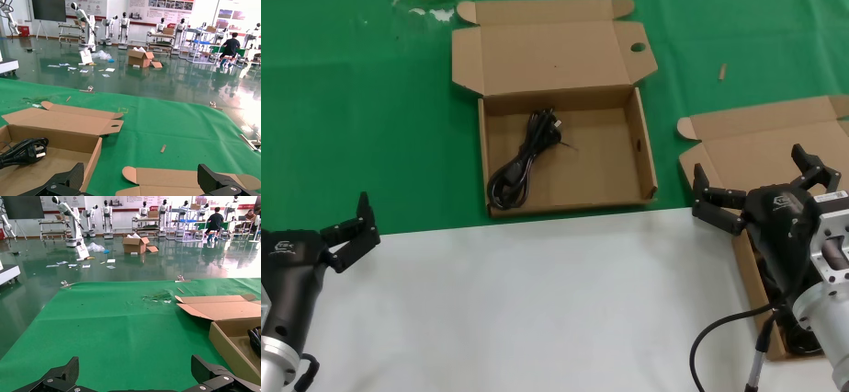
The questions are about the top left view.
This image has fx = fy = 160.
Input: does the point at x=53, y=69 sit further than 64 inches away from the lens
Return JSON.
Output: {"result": true}
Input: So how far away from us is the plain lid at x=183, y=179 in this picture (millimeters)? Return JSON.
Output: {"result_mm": 352}
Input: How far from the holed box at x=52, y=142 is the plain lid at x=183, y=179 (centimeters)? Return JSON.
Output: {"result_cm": 32.6}
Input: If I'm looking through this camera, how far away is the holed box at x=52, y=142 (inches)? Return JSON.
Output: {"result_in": 15.8}
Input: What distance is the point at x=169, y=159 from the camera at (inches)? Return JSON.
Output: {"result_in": 16.1}
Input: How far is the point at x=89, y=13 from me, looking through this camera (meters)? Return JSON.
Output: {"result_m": 5.730}
